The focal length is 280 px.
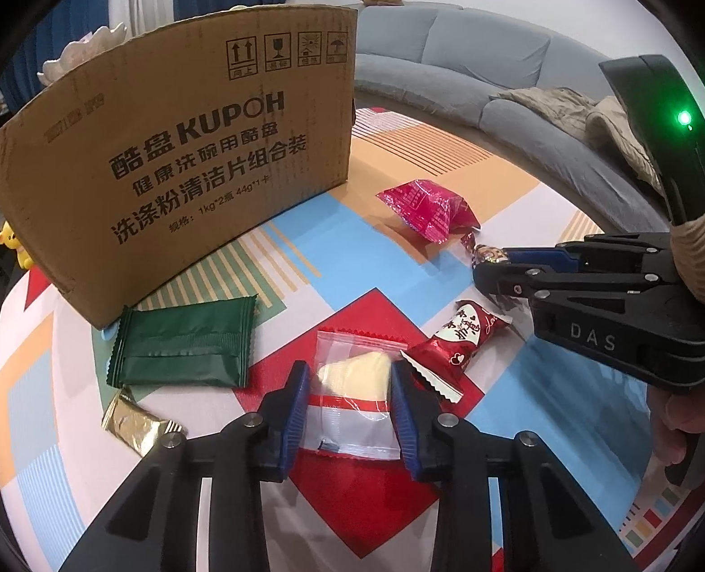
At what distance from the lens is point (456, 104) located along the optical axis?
27.79 inches

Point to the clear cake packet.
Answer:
[353,398]

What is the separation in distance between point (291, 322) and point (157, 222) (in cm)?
9.9

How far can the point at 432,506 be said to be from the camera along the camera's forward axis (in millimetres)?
90

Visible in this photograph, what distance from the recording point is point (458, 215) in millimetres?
183

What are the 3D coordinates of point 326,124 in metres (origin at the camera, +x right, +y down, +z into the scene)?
(-0.018, -0.114, 0.171)

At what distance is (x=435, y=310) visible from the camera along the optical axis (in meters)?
0.156

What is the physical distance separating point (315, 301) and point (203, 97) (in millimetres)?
132

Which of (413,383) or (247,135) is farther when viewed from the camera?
(247,135)

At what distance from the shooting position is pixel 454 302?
0.524 ft

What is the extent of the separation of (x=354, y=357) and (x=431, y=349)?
0.035 m

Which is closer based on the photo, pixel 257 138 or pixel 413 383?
pixel 413 383

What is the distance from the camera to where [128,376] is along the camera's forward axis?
0.358 ft

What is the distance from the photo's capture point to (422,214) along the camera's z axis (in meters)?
0.169

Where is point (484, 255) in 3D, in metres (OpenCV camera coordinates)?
(0.082, -0.020, 0.159)

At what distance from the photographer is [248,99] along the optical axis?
121 millimetres

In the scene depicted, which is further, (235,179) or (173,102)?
(235,179)

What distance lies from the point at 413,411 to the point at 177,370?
11.6cm
